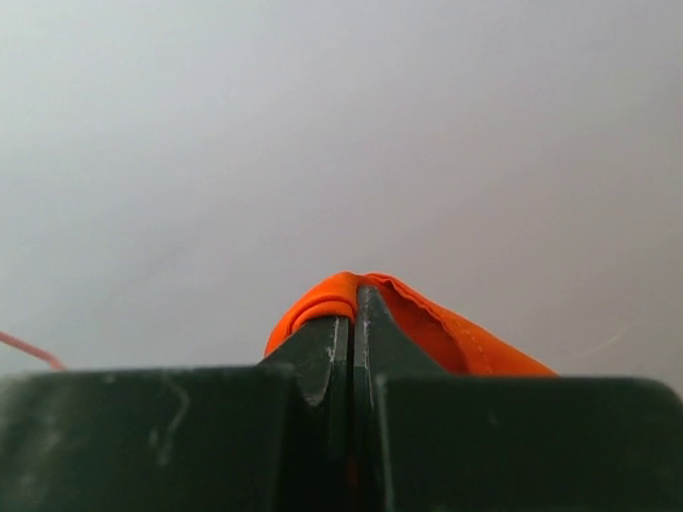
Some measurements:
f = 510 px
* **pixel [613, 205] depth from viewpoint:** 47.3 cm
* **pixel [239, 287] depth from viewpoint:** 51.9 cm
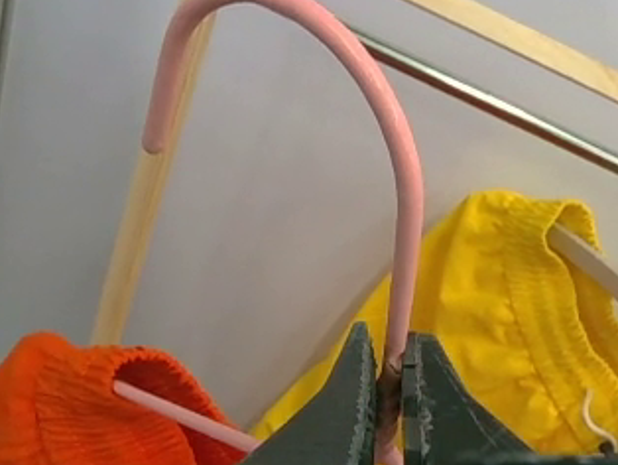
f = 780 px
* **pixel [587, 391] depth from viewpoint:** 48.6 cm
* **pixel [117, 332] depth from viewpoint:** 49.1 cm
